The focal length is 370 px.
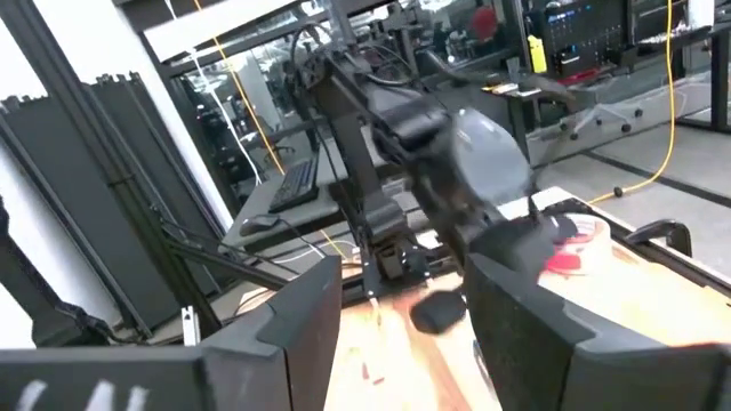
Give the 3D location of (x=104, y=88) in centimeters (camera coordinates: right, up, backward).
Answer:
(-203.0, 88.3, -276.9)

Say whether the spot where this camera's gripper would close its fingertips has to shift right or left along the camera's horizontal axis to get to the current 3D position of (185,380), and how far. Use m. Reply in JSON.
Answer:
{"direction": "left", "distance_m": 0.028}

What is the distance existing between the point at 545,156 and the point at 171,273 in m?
3.15

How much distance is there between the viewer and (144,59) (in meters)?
3.18

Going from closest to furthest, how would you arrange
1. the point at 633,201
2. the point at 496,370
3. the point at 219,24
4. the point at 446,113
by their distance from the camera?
the point at 496,370 → the point at 446,113 → the point at 633,201 → the point at 219,24

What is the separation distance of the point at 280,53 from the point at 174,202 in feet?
5.40

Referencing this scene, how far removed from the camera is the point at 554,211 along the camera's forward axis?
712mm

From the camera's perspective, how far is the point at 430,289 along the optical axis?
65.0cm

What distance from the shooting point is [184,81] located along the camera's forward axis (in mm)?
3421

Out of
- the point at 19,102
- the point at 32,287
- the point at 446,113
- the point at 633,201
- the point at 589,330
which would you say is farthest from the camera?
the point at 19,102

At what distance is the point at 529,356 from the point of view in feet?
0.23

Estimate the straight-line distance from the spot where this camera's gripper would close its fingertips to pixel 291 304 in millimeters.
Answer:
46

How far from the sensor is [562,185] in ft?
8.63

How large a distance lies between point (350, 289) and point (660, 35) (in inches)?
101.41

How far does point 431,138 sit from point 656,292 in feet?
1.24

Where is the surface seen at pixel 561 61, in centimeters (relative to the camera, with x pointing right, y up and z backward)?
(105.7, 80.6, -205.2)

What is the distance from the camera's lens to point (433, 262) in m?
0.70

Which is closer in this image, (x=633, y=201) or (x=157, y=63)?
(x=633, y=201)

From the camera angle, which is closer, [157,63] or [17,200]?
[17,200]

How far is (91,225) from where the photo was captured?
254.5 cm

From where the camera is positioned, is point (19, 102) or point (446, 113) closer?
point (446, 113)

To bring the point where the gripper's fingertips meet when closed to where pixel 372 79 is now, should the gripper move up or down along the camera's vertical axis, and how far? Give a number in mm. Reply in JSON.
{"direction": "up", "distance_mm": 163}

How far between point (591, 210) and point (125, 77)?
11.419 ft

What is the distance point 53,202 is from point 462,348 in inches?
117.08

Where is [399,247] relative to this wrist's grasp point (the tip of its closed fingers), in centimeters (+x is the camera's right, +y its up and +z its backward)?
(3.8, -5.8, -56.3)

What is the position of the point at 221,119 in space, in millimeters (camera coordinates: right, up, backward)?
(-1456, 825, -3540)

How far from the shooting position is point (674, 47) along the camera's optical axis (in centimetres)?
212.6
